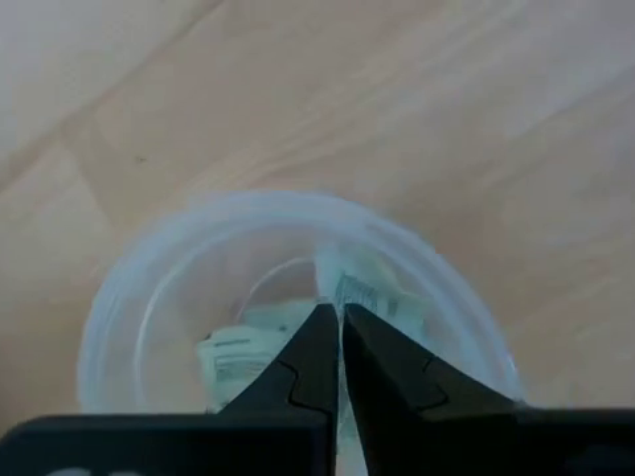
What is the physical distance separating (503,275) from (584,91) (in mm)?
56

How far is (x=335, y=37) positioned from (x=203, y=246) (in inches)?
3.33

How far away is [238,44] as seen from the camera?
14.8 centimetres

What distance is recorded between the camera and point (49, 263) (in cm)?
17.5

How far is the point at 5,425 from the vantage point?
18.5cm

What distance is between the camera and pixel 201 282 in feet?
0.512

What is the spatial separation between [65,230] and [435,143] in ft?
0.485

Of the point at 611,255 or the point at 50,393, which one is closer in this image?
the point at 611,255

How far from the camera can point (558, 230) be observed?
5.00 inches

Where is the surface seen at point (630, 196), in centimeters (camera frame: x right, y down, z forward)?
(8.7, -1.2, 12.2)

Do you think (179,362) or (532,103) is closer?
(532,103)

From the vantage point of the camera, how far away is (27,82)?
17.2cm

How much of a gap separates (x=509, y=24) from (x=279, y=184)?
0.084 m

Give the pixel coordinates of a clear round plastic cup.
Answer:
(135,298)

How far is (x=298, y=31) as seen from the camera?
143 millimetres

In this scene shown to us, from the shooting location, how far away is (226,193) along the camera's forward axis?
152 millimetres

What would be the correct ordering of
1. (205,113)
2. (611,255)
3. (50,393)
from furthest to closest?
(50,393) → (205,113) → (611,255)

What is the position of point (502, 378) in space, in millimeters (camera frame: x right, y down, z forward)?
(55, 42, 130)
